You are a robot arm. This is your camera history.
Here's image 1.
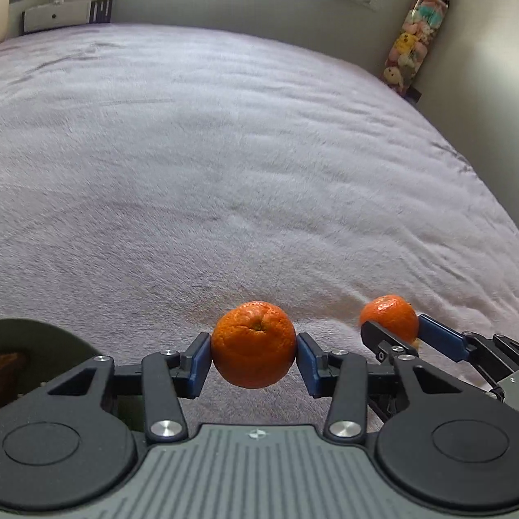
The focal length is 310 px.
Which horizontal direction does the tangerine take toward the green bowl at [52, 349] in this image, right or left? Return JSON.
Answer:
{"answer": "left"}
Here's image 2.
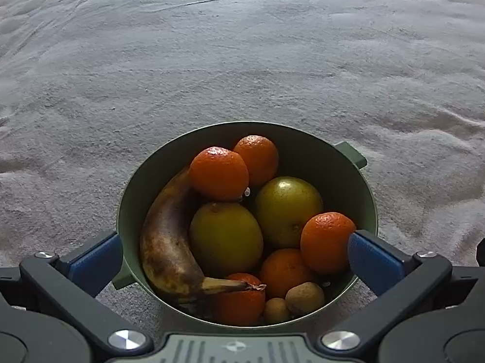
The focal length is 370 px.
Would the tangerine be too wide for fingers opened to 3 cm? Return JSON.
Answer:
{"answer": true}
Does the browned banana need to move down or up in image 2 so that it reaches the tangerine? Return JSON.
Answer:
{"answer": "up"}
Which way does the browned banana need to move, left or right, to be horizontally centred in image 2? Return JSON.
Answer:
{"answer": "right"}
